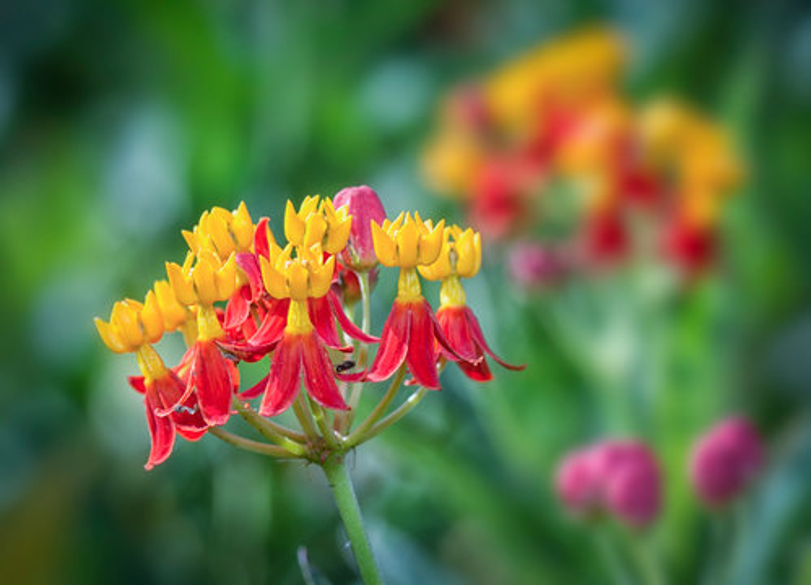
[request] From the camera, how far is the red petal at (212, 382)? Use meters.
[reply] 0.186 meters.
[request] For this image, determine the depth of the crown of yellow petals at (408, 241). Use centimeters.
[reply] 19.3 centimeters.
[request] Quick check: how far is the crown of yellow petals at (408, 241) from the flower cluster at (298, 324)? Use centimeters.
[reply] 1.5 centimeters.
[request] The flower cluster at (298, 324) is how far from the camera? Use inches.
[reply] 7.5 inches.
